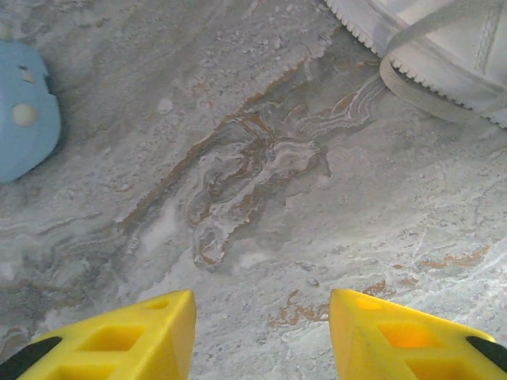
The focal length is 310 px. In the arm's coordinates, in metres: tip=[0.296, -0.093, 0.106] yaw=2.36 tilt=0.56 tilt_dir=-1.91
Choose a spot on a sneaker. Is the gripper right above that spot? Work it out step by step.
Sneaker: pixel (444, 43)
Where the gripper would land: (302, 258)
Gap right in the picture ≈ 0.070 m
Gap up in the picture ≈ 0.103 m
Picture right, in the arm's axes = (cos(yaw), sin(yaw)) = (cos(2.36), sin(2.36)) = (-0.710, 0.704)
Picture up, in the arm's axes = (-sin(yaw), cos(yaw)) = (-0.704, -0.710)
Move = gap right × picture right + gap up × picture up = 0.070 × (-0.710, 0.704) + 0.103 × (-0.704, -0.710) = (-0.122, -0.024) m
New position = tip + move = (0.296, -0.093) + (-0.122, -0.024) = (0.174, -0.117) m
Length of the move = √((-0.122)² + (-0.024)²) = 0.124 m
Lined up (within 0.02 m)? 0.124 ≥ 0.02, so no
